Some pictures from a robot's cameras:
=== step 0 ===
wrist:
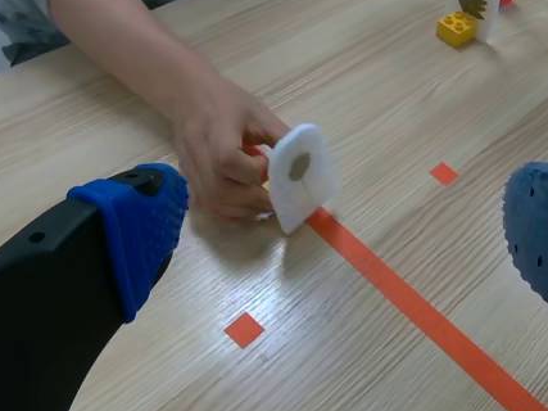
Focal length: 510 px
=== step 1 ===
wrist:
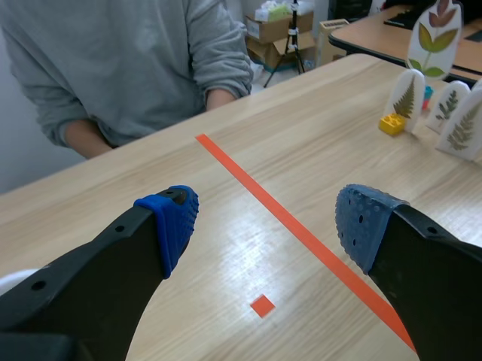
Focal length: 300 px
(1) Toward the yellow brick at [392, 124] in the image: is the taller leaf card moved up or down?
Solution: Down.
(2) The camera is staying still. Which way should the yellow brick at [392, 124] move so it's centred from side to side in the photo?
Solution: Left.
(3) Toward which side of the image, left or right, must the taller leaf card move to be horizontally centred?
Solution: Left.
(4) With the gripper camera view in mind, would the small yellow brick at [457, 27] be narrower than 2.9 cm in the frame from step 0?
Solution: No.
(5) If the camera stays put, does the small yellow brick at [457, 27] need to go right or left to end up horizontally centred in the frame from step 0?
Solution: Left.
